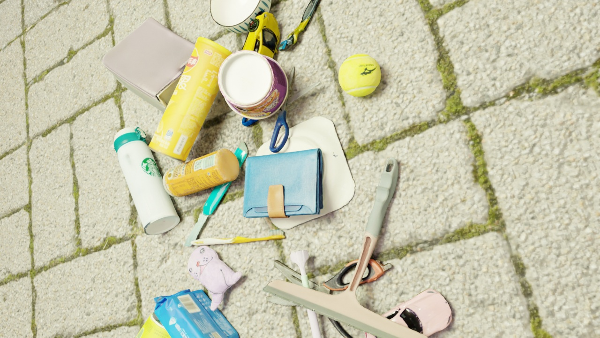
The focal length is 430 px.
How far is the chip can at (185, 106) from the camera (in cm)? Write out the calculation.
Edges: (218, 43), (166, 155)
Actual size across the view ≈ 21.7 cm
Size in the image = sqrt((218 - 166)^2 + (155 - 43)^2) = 123 px
Distance from the camera = focal length * actual size / size in the image = 430 * 21.7 / 123 = 75.9 cm
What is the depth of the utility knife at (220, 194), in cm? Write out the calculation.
Edges: (246, 144), (187, 246)
Actual size across the view ≈ 21.4 cm
Size in the image = sqrt((246 - 187)^2 + (246 - 144)^2) = 118 px
Distance from the camera = focal length * actual size / size in the image = 430 * 21.4 / 118 = 78.0 cm
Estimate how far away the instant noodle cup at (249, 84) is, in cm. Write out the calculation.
Edges: (218, 84), (288, 84)
Actual size across the view ≈ 11.0 cm
Size in the image = 288 - 218 = 70 px
Distance from the camera = focal length * actual size / size in the image = 430 * 11.0 / 70 = 67.6 cm
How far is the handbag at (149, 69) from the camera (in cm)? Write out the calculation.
Edges: (107, 52), (173, 92)
Actual size across the view ≈ 15.2 cm
Size in the image = sqrt((173 - 107)^2 + (92 - 52)^2) = 77 px
Distance from the camera = focal length * actual size / size in the image = 430 * 15.2 / 77 = 84.9 cm
